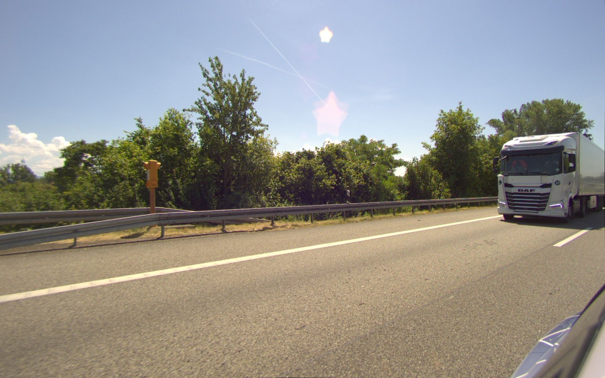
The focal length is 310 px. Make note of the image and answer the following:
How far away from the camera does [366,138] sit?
2582cm

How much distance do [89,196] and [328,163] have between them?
1235 centimetres

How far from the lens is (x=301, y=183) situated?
17.3m

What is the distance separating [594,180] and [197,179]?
20461 millimetres

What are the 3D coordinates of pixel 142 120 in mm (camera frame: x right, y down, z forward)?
(-8355, -3333, 16784)

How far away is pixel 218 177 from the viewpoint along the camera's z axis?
622 inches

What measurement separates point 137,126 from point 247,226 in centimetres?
1001

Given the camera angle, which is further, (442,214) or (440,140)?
(440,140)

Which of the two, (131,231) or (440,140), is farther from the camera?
(440,140)

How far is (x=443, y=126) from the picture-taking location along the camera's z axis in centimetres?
3135

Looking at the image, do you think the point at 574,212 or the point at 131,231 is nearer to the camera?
the point at 131,231

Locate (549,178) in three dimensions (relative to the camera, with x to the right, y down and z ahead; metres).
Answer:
(10.44, -0.29, 13.02)

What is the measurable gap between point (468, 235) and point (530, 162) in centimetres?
888

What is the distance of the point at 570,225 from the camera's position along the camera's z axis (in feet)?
39.8

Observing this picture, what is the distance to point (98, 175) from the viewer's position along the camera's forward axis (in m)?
13.0

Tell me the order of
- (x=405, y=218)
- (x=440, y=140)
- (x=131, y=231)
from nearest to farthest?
(x=131, y=231) → (x=405, y=218) → (x=440, y=140)

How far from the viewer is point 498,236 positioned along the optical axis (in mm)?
9257

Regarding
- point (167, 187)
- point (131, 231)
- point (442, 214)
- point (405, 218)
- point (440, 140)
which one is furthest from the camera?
point (440, 140)

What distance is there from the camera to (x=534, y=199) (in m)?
13.4

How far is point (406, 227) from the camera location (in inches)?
446

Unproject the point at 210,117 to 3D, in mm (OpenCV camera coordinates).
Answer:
(-4022, -2971, 14261)

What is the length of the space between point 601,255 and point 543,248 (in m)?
1.01

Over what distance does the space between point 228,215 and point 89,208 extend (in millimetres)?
5259
